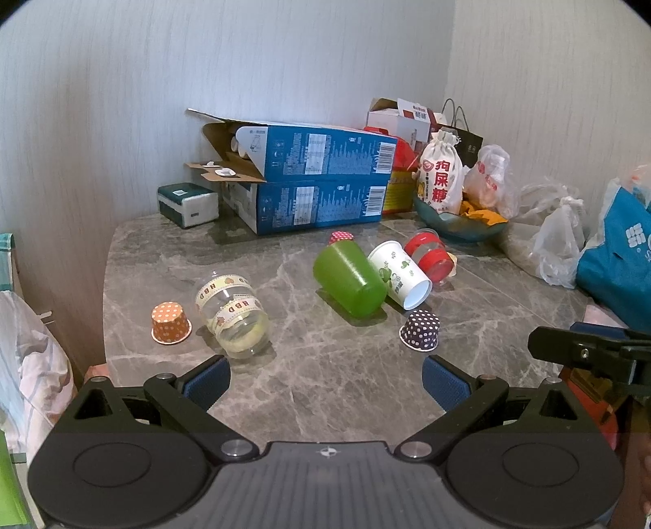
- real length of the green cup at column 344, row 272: 10.0 cm
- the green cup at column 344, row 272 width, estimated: 6.2 cm
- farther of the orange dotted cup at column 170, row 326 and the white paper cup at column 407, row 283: The white paper cup
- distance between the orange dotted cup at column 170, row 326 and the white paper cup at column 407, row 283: 28.7 cm
